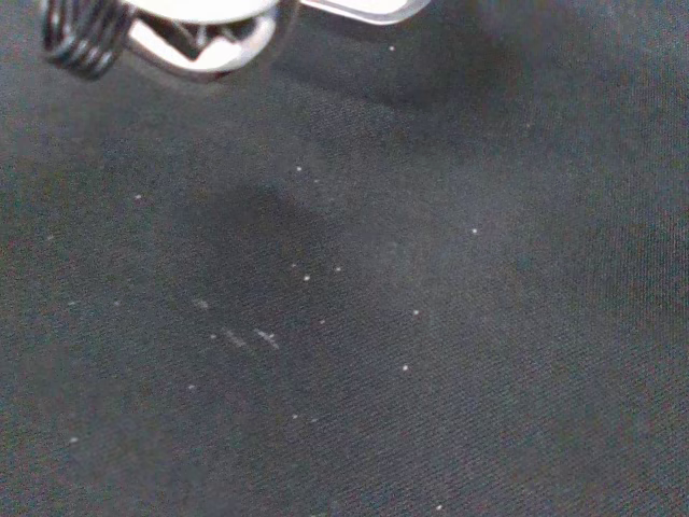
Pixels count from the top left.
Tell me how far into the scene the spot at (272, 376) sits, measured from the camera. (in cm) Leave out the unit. 12.6
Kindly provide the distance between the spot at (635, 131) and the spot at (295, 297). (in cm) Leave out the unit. 9.4
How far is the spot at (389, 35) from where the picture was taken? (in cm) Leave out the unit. 16.5
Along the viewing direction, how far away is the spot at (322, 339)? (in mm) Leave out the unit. 131
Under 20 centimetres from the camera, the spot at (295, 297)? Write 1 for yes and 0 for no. 1
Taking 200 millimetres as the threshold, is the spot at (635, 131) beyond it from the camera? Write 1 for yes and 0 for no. 0
